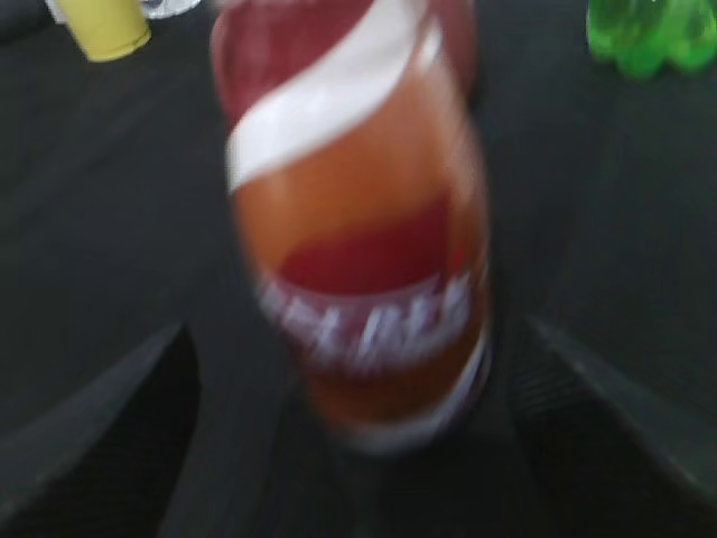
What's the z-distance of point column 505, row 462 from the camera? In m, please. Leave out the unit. 0.171
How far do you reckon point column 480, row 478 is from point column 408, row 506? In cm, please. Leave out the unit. 2.3
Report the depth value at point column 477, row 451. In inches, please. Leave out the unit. 6.9
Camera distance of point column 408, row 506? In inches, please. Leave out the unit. 6.6
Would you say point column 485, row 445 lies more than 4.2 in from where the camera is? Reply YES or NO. YES
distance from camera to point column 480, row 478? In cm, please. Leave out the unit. 16.9
